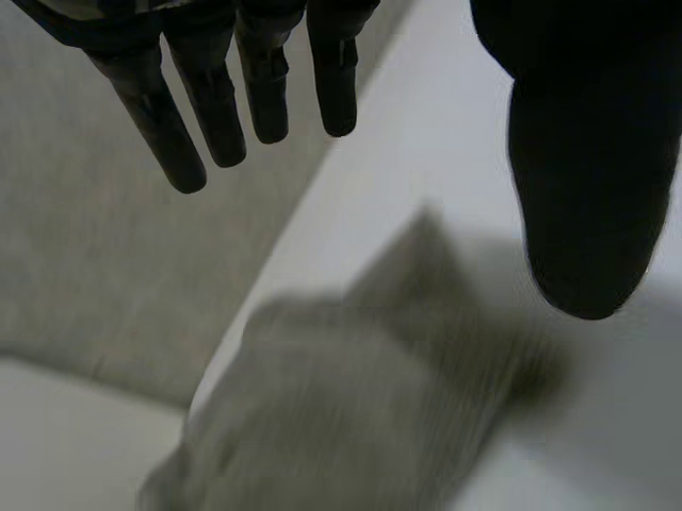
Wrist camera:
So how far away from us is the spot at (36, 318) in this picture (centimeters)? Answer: roughly 53.3 cm
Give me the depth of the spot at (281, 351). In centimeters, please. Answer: roughly 33.8 cm
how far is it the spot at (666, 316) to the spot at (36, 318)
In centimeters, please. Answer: roughly 64.1 cm
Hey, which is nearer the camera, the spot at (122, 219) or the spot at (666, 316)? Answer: the spot at (666, 316)
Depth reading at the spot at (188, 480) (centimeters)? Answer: roughly 36.8 cm
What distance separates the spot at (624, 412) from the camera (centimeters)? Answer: roughly 14.9 cm
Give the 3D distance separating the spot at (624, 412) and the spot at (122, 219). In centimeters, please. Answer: roughly 56.5 cm
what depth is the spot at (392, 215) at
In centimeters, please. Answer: roughly 35.6 cm
